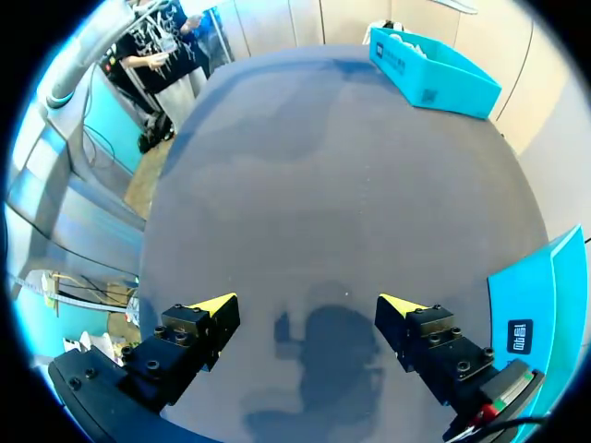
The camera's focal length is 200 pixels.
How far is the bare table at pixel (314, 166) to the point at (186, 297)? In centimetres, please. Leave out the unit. 30.4
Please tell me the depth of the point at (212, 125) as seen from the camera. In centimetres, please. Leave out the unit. 40.4
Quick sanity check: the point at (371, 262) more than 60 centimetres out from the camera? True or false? false
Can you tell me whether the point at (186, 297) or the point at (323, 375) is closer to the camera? point at (323, 375)
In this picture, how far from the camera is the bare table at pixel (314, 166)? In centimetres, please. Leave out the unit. 31.4
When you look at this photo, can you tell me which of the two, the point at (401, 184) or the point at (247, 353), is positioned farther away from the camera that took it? point at (401, 184)
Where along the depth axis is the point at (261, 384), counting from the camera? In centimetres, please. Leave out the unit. 19.9
